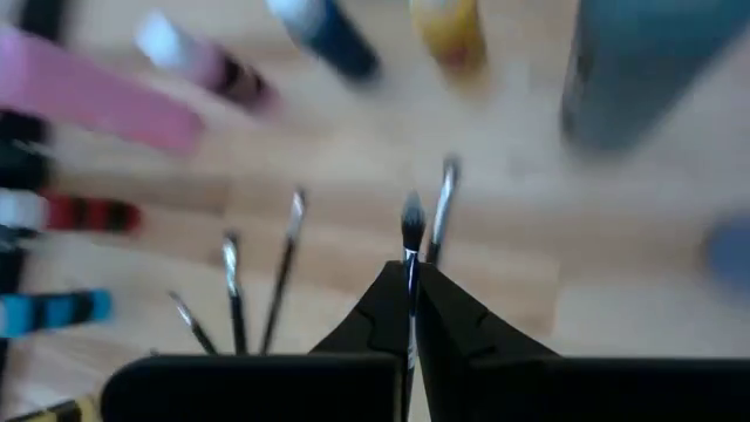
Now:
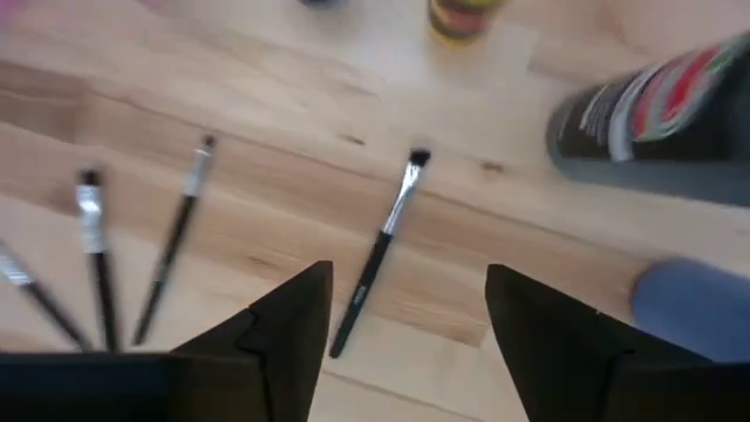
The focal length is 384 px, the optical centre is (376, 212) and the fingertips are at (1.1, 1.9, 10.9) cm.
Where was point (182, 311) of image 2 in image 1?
[291, 330]
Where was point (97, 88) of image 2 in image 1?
[238, 181]
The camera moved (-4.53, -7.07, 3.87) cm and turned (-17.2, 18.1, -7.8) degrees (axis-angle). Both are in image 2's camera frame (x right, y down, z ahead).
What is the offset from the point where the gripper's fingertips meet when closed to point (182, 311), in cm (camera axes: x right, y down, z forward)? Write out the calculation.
Match in image 1: (291, 330)
Lens distortion: small
Corrected for the turn = (291, 330) rotated by (17.2, -18.1, 7.8) degrees = (147, 196)
Disparity in y = 196 − 311 = -115 px
Pixels from centre = 196 − 212 = -16 px
Depth = (focal length × move down − pixels from centre × move ahead) / disparity = (384 × (-7.07) − (-16) × 3.87) / (-115) = (-2714.88 − (-61.92)) / (-115) = -2652.96 / (-115) = 23.1 cm
Right of the camera = (x − centre x) × depth / focal length = (182 − 376) × 23.1 / 384 = -11.7 cm
Down from the camera = (y − centre y) × depth / focal length = (311 − 212) × 23.1 / 384 = 6.0 cm
Offset = (right, down, depth) − fingertips = (-11.7, 6.0, 23.1) − (1.1, 1.9, 10.9) = (-12.8, 4.1, 12.2) cm
Would closing now pinch that exact spot? no
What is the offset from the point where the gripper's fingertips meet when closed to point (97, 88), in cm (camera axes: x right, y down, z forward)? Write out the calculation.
Match in image 1: (238, 181)
Lens distortion: small
Corrected for the turn = (238, 181) rotated by (17.2, -18.1, 7.8) degrees = (72, 3)
Disparity in y = 3 − 88 = -85 px
Pixels from centre = 3 − 212 = -209 px
Depth = (focal length × move down − pixels from centre × move ahead) / disparity = (384 × (-7.07) − (-209) × 3.87) / (-85) = (-2714.88 − (-808.83)) / (-85) = -1906.05 / (-85) = 22.4 cm
Right of the camera = (x − centre x) × depth / focal length = (97 − 376) × 22.4 / 384 = -16.3 cm
Down from the camera = (y − centre y) × depth / focal length = (88 − 212) × 22.4 / 384 = -7.2 cm
Offset = (right, down, depth) − fingertips = (-16.3, -7.2, 22.4) − (1.1, 1.9, 10.9) = (-17.4, -9.1, 11.5) cm
Would closing now pinch that exact spot? no
